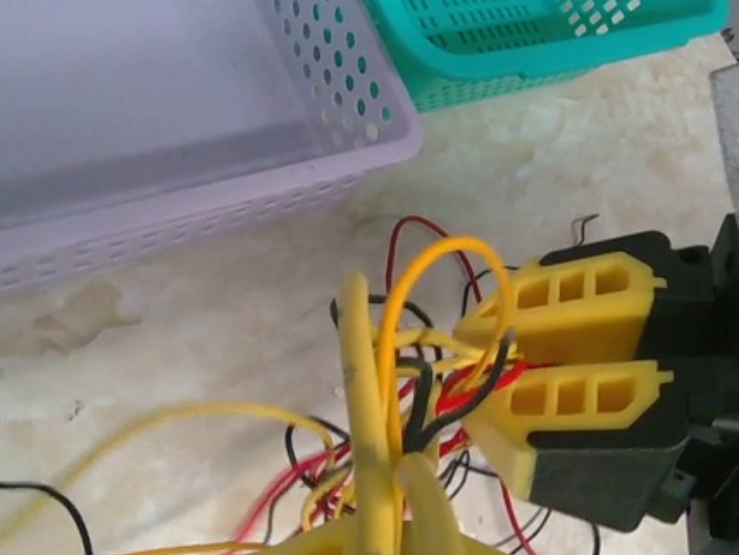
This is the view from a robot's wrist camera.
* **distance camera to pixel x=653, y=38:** 38.6 centimetres
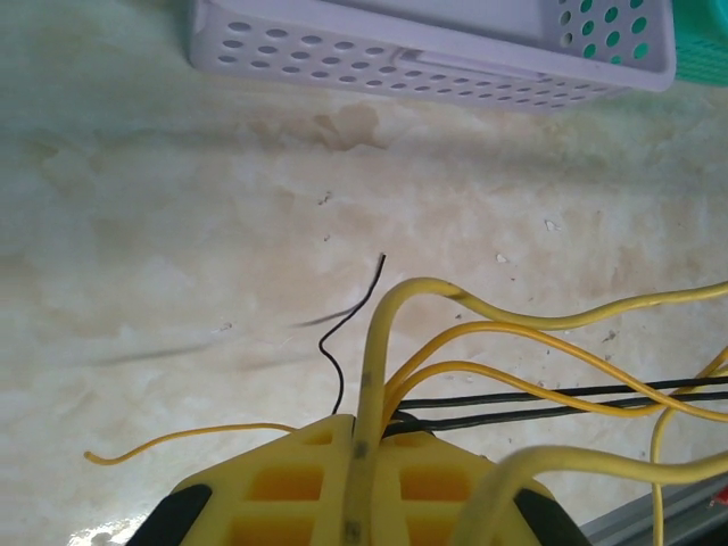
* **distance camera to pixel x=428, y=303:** 26.7 centimetres
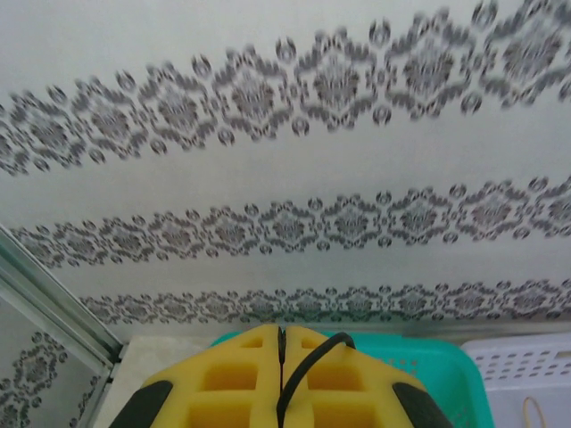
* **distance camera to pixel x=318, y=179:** 29.7 centimetres
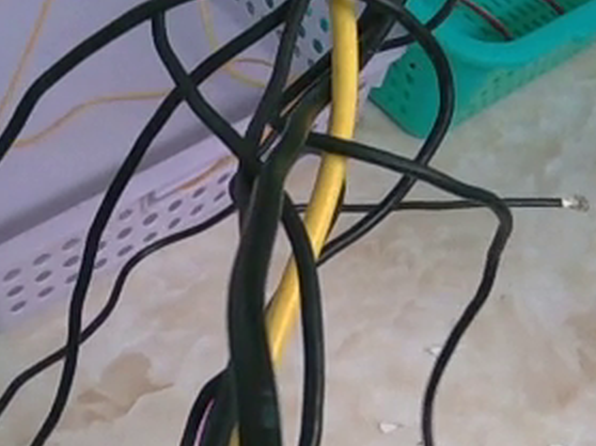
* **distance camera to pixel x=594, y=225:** 49.8 centimetres
